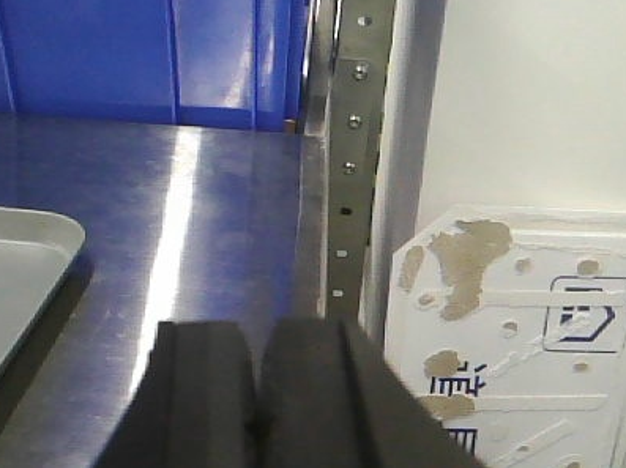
The z-distance from the camera to pixel (439, 174) is 0.92 m.
Pixel (160, 287) is at a depth of 0.43 m.
The range from the camera to pixel (566, 30) is 0.83 m.
